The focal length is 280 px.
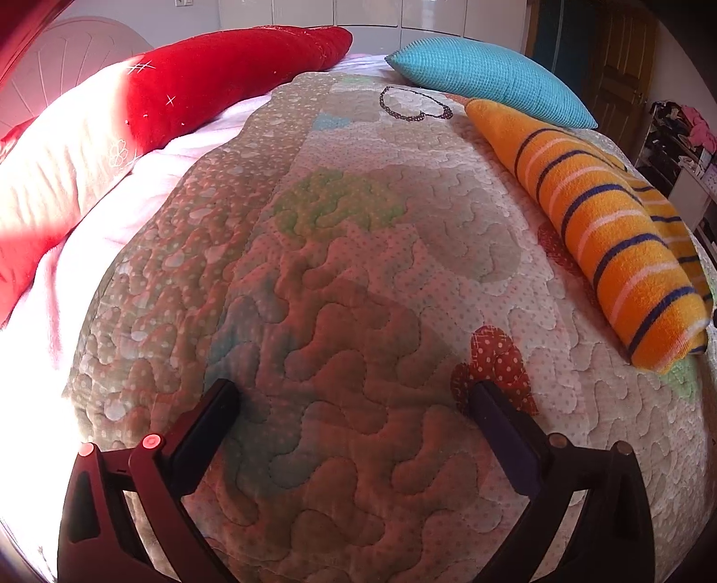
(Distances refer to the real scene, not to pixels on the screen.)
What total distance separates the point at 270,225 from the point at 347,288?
0.221 ft

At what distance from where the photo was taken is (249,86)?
350mm

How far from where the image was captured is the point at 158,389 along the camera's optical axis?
0.311 ft

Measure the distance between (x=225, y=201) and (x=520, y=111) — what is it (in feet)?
1.820

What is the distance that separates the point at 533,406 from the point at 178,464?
0.132m

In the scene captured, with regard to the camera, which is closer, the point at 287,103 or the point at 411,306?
the point at 411,306

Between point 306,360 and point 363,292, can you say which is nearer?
point 306,360

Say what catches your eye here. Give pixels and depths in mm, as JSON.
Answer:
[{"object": "turquoise knitted cushion", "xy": [489, 85], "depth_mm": 333}, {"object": "heart-patterned quilted bedspread", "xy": [359, 314], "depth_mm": 122}, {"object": "red velvet pillow", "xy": [215, 85], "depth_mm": 280}]

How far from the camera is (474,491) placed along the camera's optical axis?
0.076m

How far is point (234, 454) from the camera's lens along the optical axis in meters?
0.085

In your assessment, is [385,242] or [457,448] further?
[385,242]

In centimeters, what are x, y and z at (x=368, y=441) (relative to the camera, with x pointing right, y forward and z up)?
(0.5, 9.0, -5.0)

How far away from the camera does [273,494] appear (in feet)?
0.251

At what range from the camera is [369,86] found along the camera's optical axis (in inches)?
13.47

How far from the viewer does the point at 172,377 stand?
0.099 metres

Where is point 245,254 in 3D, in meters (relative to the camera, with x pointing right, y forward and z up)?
(-0.061, 0.142, 0.026)

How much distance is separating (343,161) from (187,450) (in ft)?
0.727

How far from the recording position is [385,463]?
8.4 centimetres
